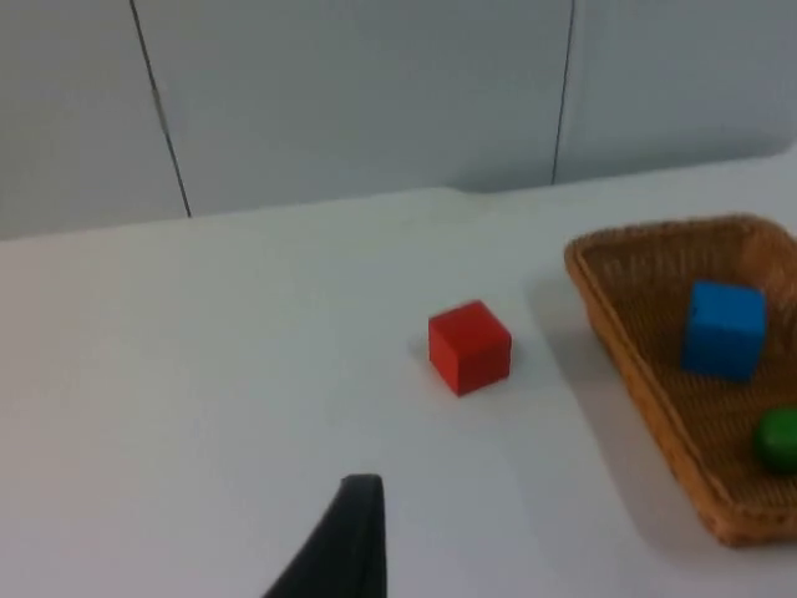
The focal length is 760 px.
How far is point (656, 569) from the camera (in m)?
0.473
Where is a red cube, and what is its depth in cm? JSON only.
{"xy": [470, 348], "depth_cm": 56.5}
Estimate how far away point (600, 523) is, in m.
0.499
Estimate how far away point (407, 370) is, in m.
0.615
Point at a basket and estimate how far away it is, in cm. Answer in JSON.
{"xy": [648, 400], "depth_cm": 51.8}
